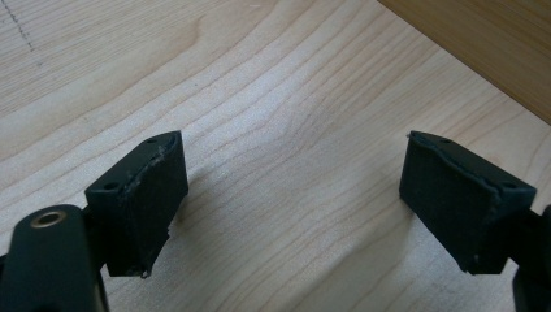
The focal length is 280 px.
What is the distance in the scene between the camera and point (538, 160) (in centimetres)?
10.5

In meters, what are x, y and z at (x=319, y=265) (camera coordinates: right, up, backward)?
(0.014, -0.035, -0.090)

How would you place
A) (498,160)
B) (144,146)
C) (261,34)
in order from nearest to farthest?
(144,146)
(498,160)
(261,34)

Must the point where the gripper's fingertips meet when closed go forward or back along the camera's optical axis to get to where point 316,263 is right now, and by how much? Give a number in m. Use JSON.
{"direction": "back", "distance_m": 0.021}

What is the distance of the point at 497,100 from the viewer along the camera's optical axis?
11.6cm

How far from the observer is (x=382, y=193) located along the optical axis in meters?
0.10

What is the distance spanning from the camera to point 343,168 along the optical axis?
0.339 ft

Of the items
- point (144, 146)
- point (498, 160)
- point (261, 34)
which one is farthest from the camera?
point (261, 34)

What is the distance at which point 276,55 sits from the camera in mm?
124

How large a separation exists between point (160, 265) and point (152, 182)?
0.04 metres

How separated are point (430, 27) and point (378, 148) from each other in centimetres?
6.5

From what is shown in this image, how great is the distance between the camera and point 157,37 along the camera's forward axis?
0.13 meters

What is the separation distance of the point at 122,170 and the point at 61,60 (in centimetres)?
9.3

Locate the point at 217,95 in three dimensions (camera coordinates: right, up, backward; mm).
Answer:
(-24, 25, -116)

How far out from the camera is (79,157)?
0.10m

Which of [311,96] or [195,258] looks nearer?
[195,258]

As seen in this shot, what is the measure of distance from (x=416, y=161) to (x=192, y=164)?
0.245ft

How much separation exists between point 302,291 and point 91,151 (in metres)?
0.09

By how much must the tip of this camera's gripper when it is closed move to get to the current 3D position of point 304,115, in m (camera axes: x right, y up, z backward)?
(0.002, 0.018, -0.001)

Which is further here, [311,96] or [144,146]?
[311,96]

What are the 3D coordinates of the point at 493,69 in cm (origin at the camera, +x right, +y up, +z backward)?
(8.9, 3.6, -11.5)

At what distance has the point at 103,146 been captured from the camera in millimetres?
106

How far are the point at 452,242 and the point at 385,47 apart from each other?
0.297 feet

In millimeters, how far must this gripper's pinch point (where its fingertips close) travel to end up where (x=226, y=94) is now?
41

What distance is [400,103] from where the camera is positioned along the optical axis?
0.12m

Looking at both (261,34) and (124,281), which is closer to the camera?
(124,281)

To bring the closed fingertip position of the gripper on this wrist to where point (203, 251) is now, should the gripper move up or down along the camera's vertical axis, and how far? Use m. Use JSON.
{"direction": "down", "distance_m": 0.029}
